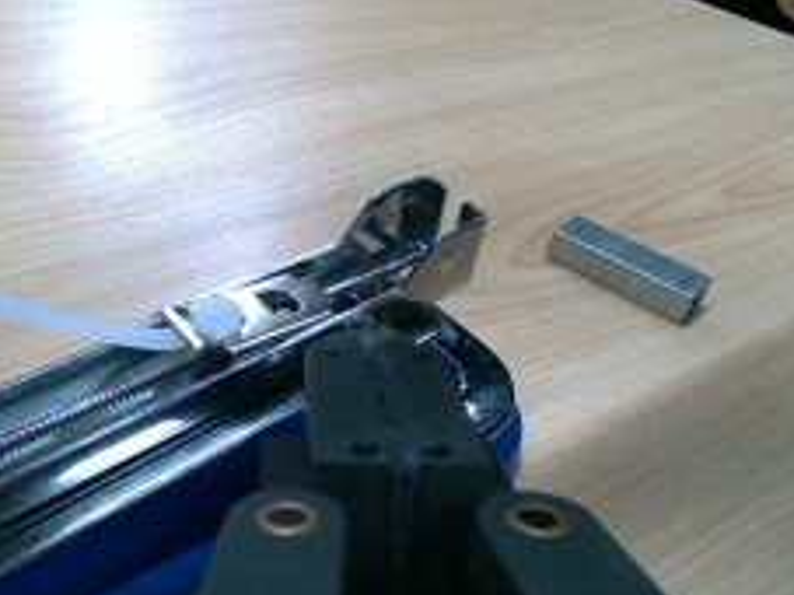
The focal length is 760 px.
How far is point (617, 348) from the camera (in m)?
0.17
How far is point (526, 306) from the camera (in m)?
0.17
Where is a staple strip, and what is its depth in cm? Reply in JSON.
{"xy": [599, 253], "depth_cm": 17.9}
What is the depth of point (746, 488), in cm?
13.7
